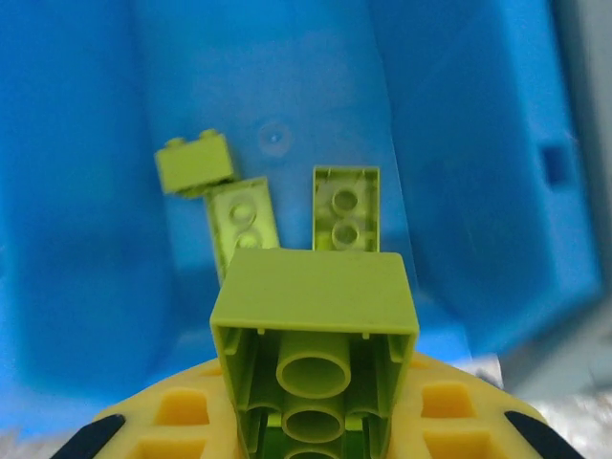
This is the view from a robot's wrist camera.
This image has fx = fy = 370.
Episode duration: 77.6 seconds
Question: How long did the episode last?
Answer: 77.6 seconds

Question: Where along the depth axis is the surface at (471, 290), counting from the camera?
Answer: 13.6 cm

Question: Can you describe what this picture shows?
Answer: A yellow gripper holds a lime green toy brick above a blue bin that has a few more green bricks in it.

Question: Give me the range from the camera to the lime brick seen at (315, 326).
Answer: 5.4 cm

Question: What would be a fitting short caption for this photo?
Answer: Gripper holding a toy brick

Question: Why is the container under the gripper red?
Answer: The container isn't red; it is blue.

